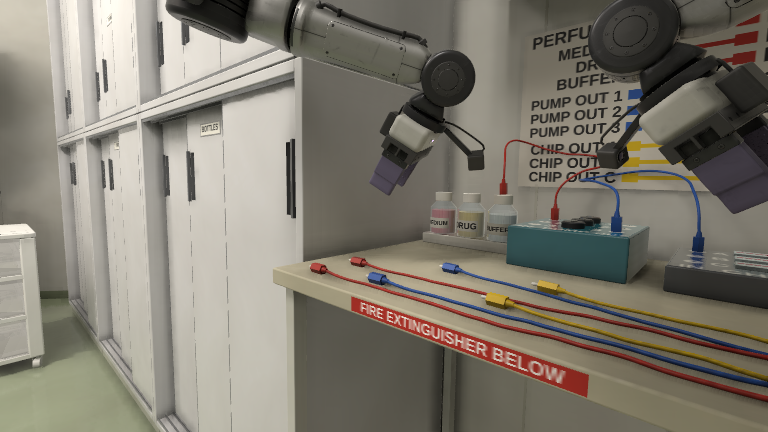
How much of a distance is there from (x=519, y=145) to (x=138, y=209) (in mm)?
1282

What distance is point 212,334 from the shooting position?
3.322 feet

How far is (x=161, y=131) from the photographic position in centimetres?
124.1

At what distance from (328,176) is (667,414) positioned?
546mm

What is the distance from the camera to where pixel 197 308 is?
1.073 m

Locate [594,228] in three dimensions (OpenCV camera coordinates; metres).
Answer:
(0.331, 0.020, 0.584)

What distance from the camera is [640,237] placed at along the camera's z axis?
561 millimetres

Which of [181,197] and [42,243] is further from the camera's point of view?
[42,243]

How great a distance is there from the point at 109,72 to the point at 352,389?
1.654 meters

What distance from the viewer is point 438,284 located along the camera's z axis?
0.491 metres

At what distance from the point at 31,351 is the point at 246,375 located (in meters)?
1.682

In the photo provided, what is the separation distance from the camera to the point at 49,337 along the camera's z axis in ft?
6.989

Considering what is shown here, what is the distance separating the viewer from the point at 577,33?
0.732 meters

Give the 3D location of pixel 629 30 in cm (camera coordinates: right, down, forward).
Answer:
(22.7, -17.1, 34.4)

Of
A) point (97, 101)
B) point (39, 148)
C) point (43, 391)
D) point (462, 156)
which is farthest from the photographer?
point (39, 148)

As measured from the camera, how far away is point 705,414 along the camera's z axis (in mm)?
232

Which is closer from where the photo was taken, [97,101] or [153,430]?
[153,430]

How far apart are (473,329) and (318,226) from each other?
379 mm

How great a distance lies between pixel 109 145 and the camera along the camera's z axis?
1639 mm

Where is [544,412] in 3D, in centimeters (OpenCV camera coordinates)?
(35.8, 43.9, 83.0)

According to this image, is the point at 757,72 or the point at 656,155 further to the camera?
the point at 656,155

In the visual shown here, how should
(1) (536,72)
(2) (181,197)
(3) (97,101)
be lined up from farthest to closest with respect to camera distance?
(3) (97,101)
(2) (181,197)
(1) (536,72)

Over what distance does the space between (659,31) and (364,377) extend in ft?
2.395
